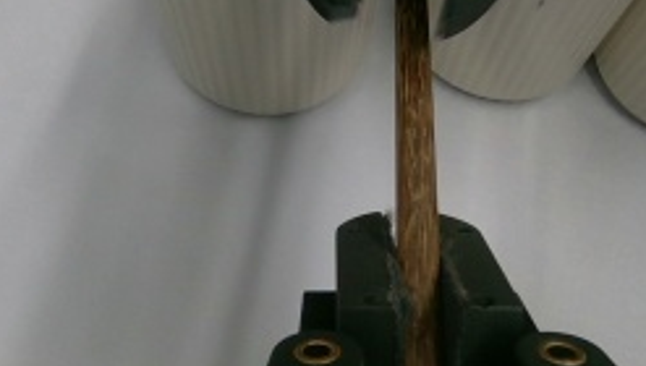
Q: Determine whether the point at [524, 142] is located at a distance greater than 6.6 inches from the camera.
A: yes
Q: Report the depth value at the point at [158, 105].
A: 9.5 inches, roughly.
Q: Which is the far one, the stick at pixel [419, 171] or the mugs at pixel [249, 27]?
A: It's the mugs.
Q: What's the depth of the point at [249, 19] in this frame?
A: 7.3 inches, roughly.
